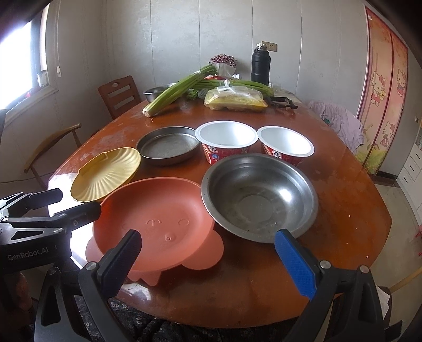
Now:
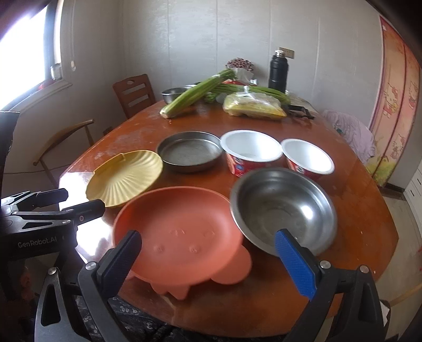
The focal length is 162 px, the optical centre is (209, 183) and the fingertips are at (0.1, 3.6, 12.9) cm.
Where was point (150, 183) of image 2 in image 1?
[128, 177]
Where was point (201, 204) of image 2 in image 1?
[176, 193]
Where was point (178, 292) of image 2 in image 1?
[151, 279]
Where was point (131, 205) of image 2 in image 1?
[109, 199]
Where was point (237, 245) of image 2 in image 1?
[208, 230]
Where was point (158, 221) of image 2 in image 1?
[135, 213]
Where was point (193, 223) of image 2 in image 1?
[169, 212]
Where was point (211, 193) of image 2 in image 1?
[185, 182]
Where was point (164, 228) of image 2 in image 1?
[141, 219]
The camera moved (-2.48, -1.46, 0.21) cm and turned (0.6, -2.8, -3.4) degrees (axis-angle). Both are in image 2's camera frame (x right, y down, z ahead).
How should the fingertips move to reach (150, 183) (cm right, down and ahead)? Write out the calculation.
Same point in image 1: (128, 177)
Lens distortion: too large to triangulate
Depth by eye ≈ 25.6 cm
Right of the camera ≈ -9.7 cm
Down from the camera ≈ 0.0 cm
From the fingertips = (right, down, depth) - fingertips = (-9.7, 0.0, 25.6) - (0.1, 3.6, 12.9) = (-9.8, -3.6, 12.7) cm
If I closed now, would that point be between the fingertips? no
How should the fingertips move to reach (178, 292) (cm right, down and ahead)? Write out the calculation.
Same point in image 1: (151, 279)
Lens distortion: too large to triangulate
Depth by eye ≈ 12.2 cm
Right of the camera ≈ -2.8 cm
Down from the camera ≈ 10.0 cm
From the fingertips = (right, down, depth) - fingertips = (-2.8, 10.0, 12.2) - (0.1, 3.6, 12.9) = (-2.9, 6.4, -0.7) cm
If I closed now, would that point be between the fingertips? no
